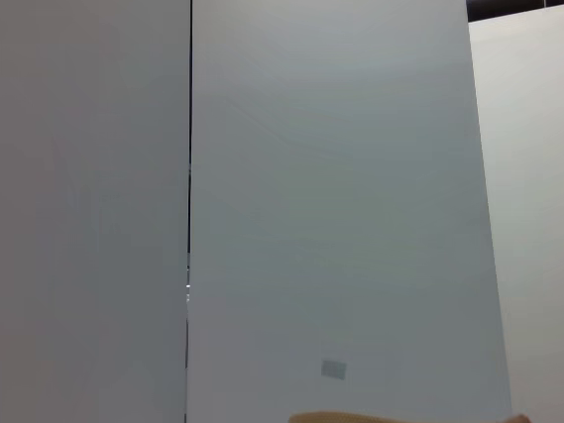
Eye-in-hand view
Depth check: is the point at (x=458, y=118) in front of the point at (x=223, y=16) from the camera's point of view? Yes.
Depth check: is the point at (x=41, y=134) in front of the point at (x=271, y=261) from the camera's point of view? Yes.
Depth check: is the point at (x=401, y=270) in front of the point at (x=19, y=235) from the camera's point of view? No.
